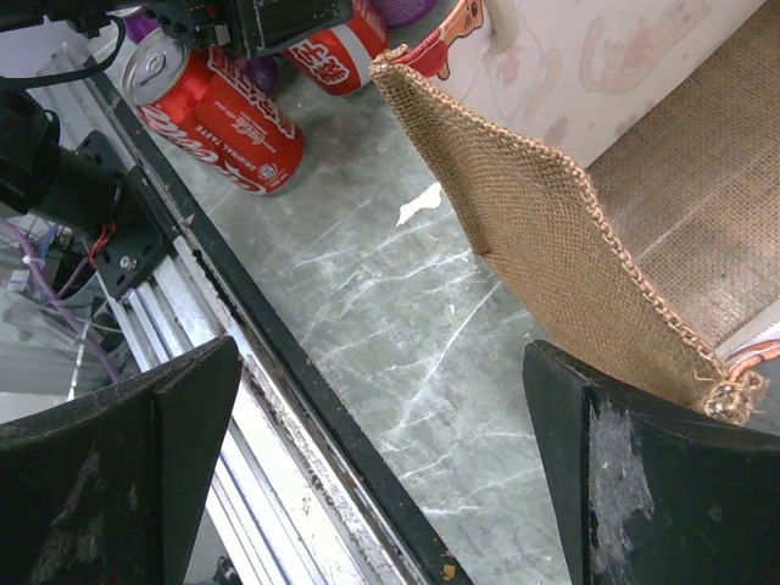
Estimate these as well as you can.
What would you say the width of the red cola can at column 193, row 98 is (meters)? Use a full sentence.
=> A grasp on the red cola can at column 193, row 98 requires a jaw opening of about 0.059 m.
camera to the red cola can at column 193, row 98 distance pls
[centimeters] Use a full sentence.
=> Looking through the camera, the red cola can at column 193, row 98 is about 27.3 cm away.
